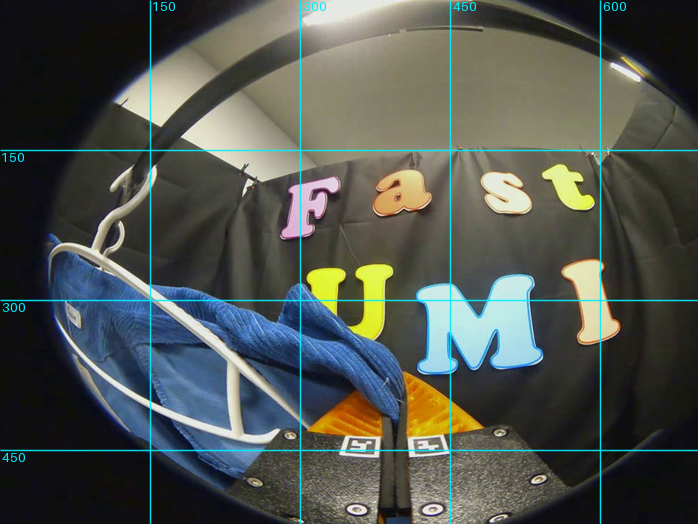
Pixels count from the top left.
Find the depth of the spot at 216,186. I'd say 1.09 m.
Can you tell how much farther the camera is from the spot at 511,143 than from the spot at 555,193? The spot at 511,143 is 1.26 m farther back.
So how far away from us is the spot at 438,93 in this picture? Looks like 1.52 m.
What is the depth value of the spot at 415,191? Its depth is about 0.82 m.
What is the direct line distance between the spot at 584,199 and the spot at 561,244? About 0.29 m apart.
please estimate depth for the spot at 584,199 Approximately 0.50 m.
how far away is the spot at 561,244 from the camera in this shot The camera is 0.51 m from the spot at 561,244.
